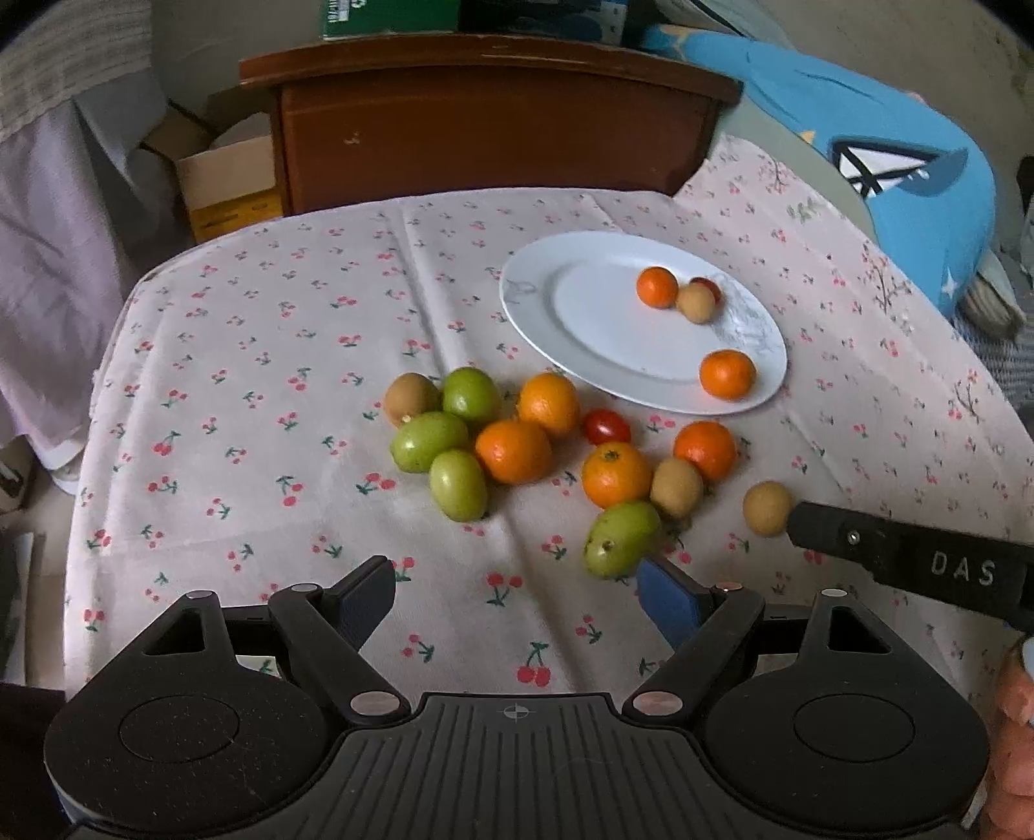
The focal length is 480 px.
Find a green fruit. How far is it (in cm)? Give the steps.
Position in the image: (457, 479)
Endpoints: (448, 451), (468, 521)
Size in the image = sqrt((468 - 448)**2 + (521 - 451)**2) = 73 px
Actual size ~ 3.0 cm
Depth = focal length * actual size / size in the image = 480 * 3.0 / 73 = 19.7 cm
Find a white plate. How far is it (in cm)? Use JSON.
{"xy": [569, 287], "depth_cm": 32.5}
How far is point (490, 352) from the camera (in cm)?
28.1
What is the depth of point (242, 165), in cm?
41.3
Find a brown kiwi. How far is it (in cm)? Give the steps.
Position in the image: (411, 395)
Endpoints: (383, 408), (434, 385)
Size in the image = sqrt((434 - 383)**2 + (408 - 385)**2) = 56 px
Actual size ~ 2.7 cm
Depth = focal length * actual size / size in the image = 480 * 2.7 / 56 = 23.1 cm
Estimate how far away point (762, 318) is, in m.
0.32
